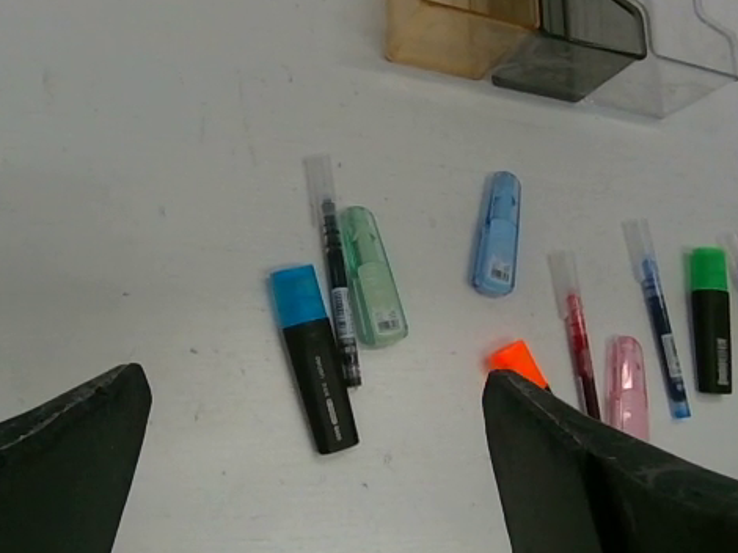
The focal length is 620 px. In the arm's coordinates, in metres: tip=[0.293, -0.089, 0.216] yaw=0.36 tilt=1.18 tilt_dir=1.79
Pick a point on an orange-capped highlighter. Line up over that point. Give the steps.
Orange-capped highlighter: at (512, 357)
Going straight down, the gripper lands at: (210, 436)
Offset right in the picture ~ 0.176 m
Offset up in the picture ~ 0.050 m
Picture right, in the arm's axes = (cos(yaw), sin(yaw)) = (cos(0.36), sin(0.36)) = (0.936, 0.352)
Picture up, in the arm's axes = (-sin(yaw), cos(yaw)) = (-0.352, 0.936)
Move = offset right * picture right + offset up * picture up = 0.176 * (0.936, 0.352) + 0.050 * (-0.352, 0.936) = (0.147, 0.109) m
Target = tip + move = (0.293, -0.089) + (0.147, 0.109) = (0.440, 0.020) m
Length of the move = sqrt(0.147**2 + 0.109**2) = 0.183 m
Lined up to begin with (within 0.02 m)? 0.183 >= 0.02, so no
